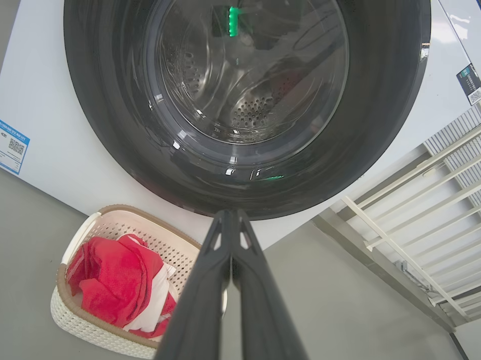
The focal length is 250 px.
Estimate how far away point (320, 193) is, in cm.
43.6
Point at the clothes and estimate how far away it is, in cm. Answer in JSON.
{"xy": [113, 277], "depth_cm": 38.6}
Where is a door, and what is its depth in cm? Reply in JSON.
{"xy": [377, 126], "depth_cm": 36.5}
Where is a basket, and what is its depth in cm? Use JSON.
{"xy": [73, 319], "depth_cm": 32.8}
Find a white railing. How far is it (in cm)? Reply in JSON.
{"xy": [437, 201], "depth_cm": 135.8}
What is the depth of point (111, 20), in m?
0.323
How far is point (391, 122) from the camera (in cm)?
35.5
